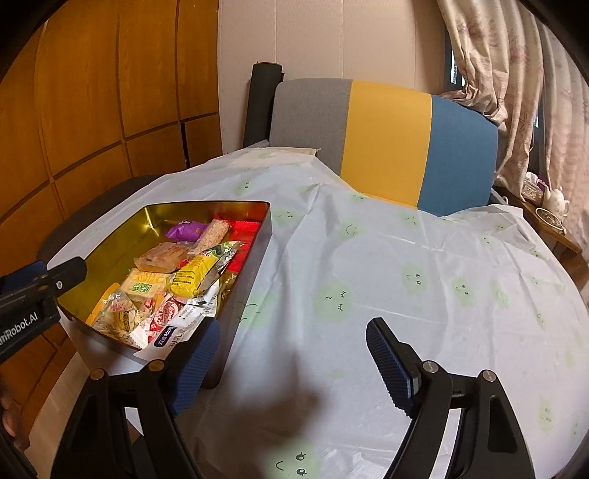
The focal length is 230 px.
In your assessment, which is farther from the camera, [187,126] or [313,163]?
[187,126]

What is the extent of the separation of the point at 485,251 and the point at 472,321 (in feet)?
0.744

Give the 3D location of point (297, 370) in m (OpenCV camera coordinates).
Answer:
(0.006, 0.107, 0.197)

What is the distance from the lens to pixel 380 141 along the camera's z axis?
0.834 meters

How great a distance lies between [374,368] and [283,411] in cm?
9.8

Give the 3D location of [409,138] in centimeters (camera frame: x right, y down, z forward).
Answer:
(50.0, -50.7, 77.9)

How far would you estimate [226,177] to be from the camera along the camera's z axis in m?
0.587

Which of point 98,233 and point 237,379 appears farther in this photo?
point 98,233

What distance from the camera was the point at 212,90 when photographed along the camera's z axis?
1.101 meters

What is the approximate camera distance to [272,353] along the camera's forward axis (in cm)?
21.1

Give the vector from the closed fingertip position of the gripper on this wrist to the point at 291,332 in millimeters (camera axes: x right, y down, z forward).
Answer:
(-2, 43, 101)

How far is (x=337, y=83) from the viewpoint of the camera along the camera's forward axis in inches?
31.46

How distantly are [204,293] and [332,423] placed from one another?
181 mm

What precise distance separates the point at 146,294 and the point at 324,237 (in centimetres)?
27.6

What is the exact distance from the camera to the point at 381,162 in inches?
34.43

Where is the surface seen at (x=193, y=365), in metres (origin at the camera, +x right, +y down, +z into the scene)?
(-0.039, 0.043, 0.076)

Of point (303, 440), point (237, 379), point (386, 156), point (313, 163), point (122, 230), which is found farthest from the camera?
point (386, 156)

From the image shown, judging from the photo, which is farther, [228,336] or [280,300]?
[280,300]

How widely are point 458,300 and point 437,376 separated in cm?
28.0

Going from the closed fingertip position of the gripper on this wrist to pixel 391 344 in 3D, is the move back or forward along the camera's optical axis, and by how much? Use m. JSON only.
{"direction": "back", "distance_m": 0.045}

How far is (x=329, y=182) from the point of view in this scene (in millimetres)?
579

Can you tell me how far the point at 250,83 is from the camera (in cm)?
99.1

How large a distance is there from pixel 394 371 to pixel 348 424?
0.418 ft

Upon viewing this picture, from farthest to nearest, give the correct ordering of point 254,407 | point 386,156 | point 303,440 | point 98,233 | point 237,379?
point 386,156, point 98,233, point 237,379, point 254,407, point 303,440

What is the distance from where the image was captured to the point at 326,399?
0.569 ft

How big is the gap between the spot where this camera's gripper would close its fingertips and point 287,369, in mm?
98

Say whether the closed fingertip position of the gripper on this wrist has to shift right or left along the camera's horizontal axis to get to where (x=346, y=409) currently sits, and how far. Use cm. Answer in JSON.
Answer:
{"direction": "right", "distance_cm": 4.7}
